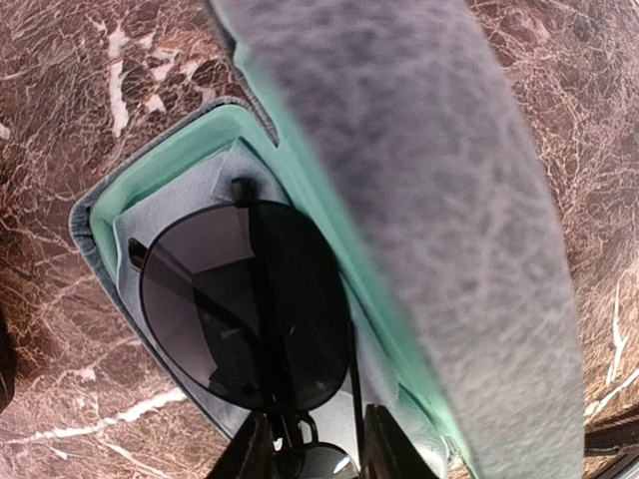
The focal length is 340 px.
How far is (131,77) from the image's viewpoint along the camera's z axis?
3.69 inches

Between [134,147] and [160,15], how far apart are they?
4.6 centimetres

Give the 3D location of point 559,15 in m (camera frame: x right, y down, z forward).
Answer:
(0.105, -0.095, 0.096)

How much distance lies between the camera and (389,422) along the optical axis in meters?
0.080

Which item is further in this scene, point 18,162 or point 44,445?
point 44,445

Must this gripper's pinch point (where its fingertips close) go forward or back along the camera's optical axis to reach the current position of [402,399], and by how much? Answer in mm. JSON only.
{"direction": "forward", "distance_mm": 24}

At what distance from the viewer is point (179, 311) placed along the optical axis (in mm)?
94

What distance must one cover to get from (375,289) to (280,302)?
0.097ft

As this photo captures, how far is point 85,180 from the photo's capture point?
0.099m

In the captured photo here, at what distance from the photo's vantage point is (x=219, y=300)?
95 mm

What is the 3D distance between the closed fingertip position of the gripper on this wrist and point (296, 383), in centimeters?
1.4

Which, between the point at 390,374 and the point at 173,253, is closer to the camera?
the point at 173,253

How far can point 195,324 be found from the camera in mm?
95

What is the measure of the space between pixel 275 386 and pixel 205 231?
51mm

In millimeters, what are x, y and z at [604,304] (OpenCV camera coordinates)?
(146, 32, 125)

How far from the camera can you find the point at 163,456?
0.125 meters

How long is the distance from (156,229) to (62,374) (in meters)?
0.086

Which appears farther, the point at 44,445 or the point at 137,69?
the point at 44,445

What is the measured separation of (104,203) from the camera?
0.092 m

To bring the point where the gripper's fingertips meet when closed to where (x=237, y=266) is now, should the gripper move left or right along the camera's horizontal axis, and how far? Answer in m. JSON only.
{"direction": "left", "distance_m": 0.023}

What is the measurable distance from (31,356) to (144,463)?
0.236 ft

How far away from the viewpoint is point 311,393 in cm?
9.9

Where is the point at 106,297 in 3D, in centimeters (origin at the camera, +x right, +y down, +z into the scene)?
(-7.4, 2.1, 10.8)

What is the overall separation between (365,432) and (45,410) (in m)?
0.152

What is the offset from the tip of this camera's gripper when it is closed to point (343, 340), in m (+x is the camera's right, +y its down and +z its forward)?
(0.007, -0.025, 0.006)
